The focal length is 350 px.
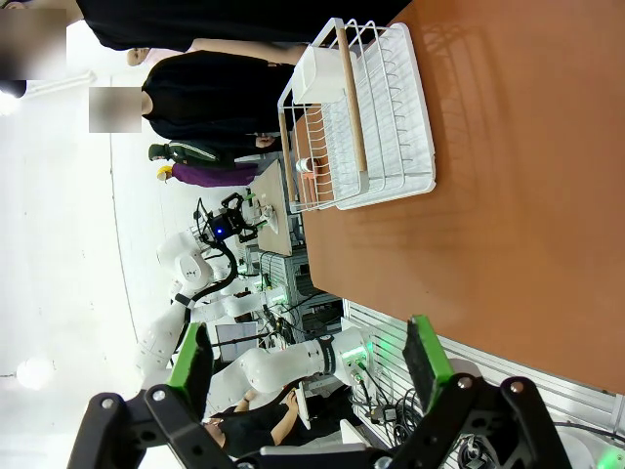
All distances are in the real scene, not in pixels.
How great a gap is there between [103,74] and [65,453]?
4.214 m

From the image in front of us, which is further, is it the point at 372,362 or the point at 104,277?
the point at 104,277

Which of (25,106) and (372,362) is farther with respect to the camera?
(25,106)

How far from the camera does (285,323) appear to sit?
2.065 m

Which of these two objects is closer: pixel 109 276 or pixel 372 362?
pixel 372 362

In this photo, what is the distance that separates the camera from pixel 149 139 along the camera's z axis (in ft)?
10.432

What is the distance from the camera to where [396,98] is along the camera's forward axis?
642mm

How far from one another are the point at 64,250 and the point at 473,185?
11.833ft

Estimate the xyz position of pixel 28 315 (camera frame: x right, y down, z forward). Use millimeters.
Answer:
(-2916, 755, 2730)

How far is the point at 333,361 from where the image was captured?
109.5cm

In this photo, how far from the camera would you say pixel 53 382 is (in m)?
2.780

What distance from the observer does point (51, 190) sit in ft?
9.335

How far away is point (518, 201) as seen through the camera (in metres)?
0.412

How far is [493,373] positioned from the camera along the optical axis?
0.579 meters

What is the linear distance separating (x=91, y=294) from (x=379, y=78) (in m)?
3.363

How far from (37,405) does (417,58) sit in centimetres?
437.0

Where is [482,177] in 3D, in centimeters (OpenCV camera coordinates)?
(24.8, -9.3, 47.0)

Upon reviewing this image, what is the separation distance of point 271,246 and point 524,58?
81.81 inches

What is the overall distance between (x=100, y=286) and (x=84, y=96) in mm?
1999

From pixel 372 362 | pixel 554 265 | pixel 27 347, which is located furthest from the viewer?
pixel 27 347

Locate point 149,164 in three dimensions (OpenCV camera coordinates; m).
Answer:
(-1.610, -0.757, 3.182)

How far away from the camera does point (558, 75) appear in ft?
1.001

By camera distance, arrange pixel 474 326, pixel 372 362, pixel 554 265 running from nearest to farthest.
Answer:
pixel 554 265
pixel 474 326
pixel 372 362
